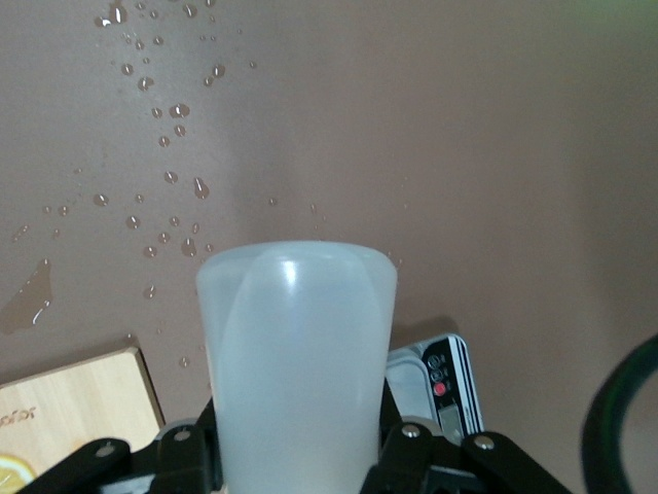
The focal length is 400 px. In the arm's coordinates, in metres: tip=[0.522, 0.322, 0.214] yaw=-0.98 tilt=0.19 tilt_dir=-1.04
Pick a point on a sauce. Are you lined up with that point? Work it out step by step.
Sauce: pixel (297, 359)
Where the gripper would land: (305, 393)
Error right in the picture ≈ -0.007 m
Error up in the picture ≈ 0.034 m
Picture right, in the arm's axes = (cos(yaw), sin(yaw)) = (cos(-0.98), sin(-0.98)) = (0.557, -0.830)
Picture up, in the arm's axes = (-sin(yaw), cos(yaw)) = (0.830, 0.557)
Move = error right * picture right + error up * picture up = -0.007 * (0.557, -0.830) + 0.034 * (0.830, 0.557) = (0.024, 0.025) m
Target = tip + move = (0.522, 0.322) + (0.024, 0.025) = (0.546, 0.347) m
Length of the move = sqrt(0.024^2 + 0.025^2) = 0.035 m
Lined up (within 0.02 m)? 0.035 >= 0.02, so no
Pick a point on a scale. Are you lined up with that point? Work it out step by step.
Scale: pixel (438, 391)
Where the gripper would land: (305, 393)
Error right in the picture ≈ 0.156 m
Error up in the picture ≈ -0.113 m
Picture right, in the arm's axes = (cos(yaw), sin(yaw)) = (cos(-0.98), sin(-0.98)) = (0.557, -0.830)
Picture up, in the arm's axes = (-sin(yaw), cos(yaw)) = (0.830, 0.557)
Move = error right * picture right + error up * picture up = 0.156 * (0.557, -0.830) + (-0.113) * (0.830, 0.557) = (-0.007, -0.192) m
Target = tip + move = (0.522, 0.322) + (-0.007, -0.192) = (0.515, 0.130) m
Length of the move = sqrt((-0.007)^2 + (-0.192)^2) = 0.192 m
Lined up (within 0.02 m)? 0.192 >= 0.02, so no
